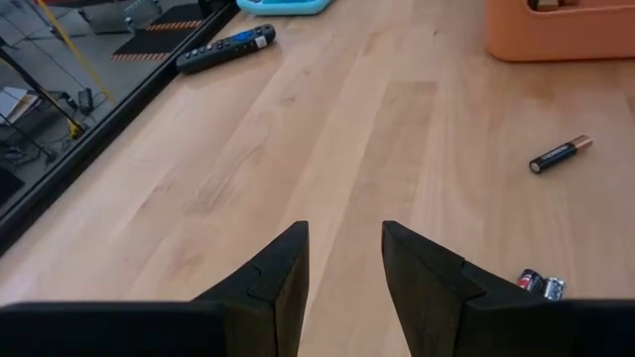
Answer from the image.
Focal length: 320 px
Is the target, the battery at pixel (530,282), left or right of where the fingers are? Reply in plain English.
Right, that's it.
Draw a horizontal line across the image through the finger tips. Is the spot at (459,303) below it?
Yes.
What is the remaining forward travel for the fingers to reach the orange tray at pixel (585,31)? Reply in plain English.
18.5 cm in the pointing direction.
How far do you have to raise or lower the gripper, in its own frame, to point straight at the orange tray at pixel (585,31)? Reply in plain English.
Shift 8.2 cm up.
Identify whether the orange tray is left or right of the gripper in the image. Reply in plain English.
My answer: right.
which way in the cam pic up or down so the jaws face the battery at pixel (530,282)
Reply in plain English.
The answer is down.
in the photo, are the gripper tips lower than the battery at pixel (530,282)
No.
